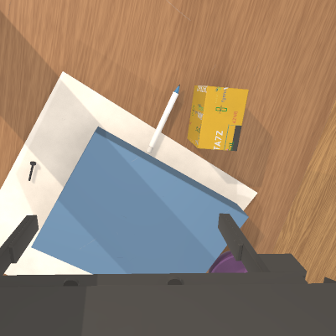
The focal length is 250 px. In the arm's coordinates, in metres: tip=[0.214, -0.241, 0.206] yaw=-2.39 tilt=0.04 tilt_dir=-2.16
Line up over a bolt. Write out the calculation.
Bolt: at (31, 170)
Going straight down, the gripper lands at: (127, 141)
Offset right in the picture ≈ -0.125 m
Offset up in the picture ≈ -0.035 m
Picture right, in the arm's axes = (cos(yaw), sin(yaw)) = (cos(-2.39), sin(-2.39)) = (-0.731, -0.683)
Picture up, in the arm's axes = (-sin(yaw), cos(yaw)) = (0.683, -0.731)
Move = offset right * picture right + offset up * picture up = -0.125 * (-0.731, -0.683) + (-0.035) * (0.683, -0.731) = (0.067, 0.111) m
Goal = tip + move = (0.214, -0.241) + (0.067, 0.111) = (0.281, -0.130) m
Distance to move = sqrt(0.067^2 + 0.111^2) = 0.130 m
Already lined up (within 0.02 m)? 0.130 >= 0.02, so no
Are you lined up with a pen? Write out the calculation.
Pen: at (163, 120)
Going straight down, the gripper lands at: (127, 141)
Offset right in the picture ≈ 0.046 m
Offset up in the picture ≈ 0.028 m
Picture right, in the arm's axes = (cos(yaw), sin(yaw)) = (cos(-2.39), sin(-2.39)) = (-0.731, -0.683)
Picture up, in the arm's axes = (-sin(yaw), cos(yaw)) = (0.683, -0.731)
Move = offset right * picture right + offset up * picture up = 0.046 * (-0.731, -0.683) + 0.028 * (0.683, -0.731) = (-0.015, -0.052) m
Goal = tip + move = (0.214, -0.241) + (-0.015, -0.052) = (0.199, -0.293) m
Distance to move = sqrt((-0.015)^2 + (-0.052)^2) = 0.054 m
Lined up (within 0.02 m)? 0.054 >= 0.02, so no
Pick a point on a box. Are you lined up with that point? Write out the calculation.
Box: at (134, 214)
Going straight down, the gripper lands at: (127, 141)
Offset right in the picture ≈ 0.007 m
Offset up in the picture ≈ -0.085 m
Picture right, in the arm's axes = (cos(yaw), sin(yaw)) = (cos(-2.39), sin(-2.39)) = (-0.731, -0.683)
Picture up, in the arm's axes = (-sin(yaw), cos(yaw)) = (0.683, -0.731)
Move = offset right * picture right + offset up * picture up = 0.007 * (-0.731, -0.683) + (-0.085) * (0.683, -0.731) = (-0.063, 0.057) m
Goal = tip + move = (0.214, -0.241) + (-0.063, 0.057) = (0.151, -0.184) m
Distance to move = sqrt((-0.063)^2 + 0.057^2) = 0.085 m
Lined up (within 0.02 m)? 0.085 >= 0.02, so no
